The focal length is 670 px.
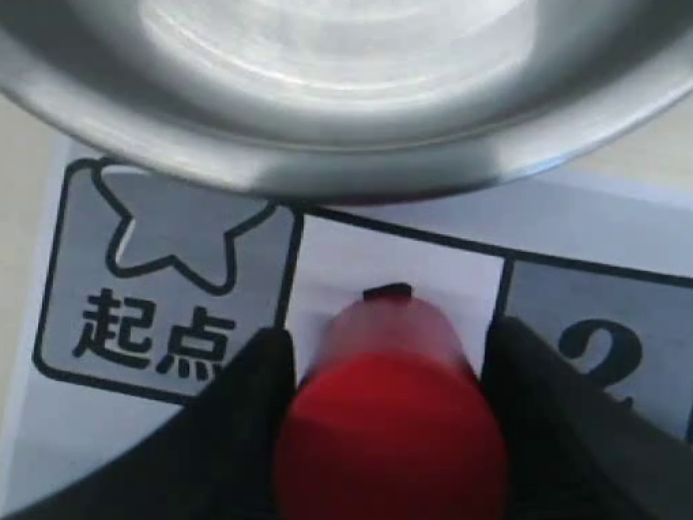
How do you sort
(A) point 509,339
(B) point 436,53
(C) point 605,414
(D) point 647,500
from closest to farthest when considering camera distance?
(D) point 647,500 → (C) point 605,414 → (A) point 509,339 → (B) point 436,53

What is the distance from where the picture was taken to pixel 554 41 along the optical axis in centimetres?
13.8

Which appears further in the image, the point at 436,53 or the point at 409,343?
the point at 436,53

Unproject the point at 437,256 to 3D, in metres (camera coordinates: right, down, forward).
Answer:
(0.020, -0.001, 0.148)

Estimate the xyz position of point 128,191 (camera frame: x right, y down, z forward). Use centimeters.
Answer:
(-4.8, -1.5, 14.9)

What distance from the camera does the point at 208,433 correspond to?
0.083 metres

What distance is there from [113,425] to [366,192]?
8.9cm

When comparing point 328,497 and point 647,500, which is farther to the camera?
point 328,497

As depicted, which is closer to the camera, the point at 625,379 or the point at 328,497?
the point at 328,497

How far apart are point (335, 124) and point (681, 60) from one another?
0.225 ft

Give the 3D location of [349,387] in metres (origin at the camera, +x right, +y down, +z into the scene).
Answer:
(0.000, 0.017, 0.093)

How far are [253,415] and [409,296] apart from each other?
6.5 centimetres

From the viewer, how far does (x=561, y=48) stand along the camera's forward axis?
13.7cm

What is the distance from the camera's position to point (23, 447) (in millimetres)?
157

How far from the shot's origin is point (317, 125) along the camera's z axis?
0.142 m

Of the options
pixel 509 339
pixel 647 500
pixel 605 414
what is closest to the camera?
pixel 647 500

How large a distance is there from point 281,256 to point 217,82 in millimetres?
40

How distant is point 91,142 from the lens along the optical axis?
10.5cm

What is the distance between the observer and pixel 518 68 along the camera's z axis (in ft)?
0.457

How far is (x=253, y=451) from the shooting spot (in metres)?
0.089

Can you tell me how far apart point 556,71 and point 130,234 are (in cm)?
9.8

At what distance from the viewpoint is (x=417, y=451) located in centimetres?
9.2

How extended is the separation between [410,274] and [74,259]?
0.075 m
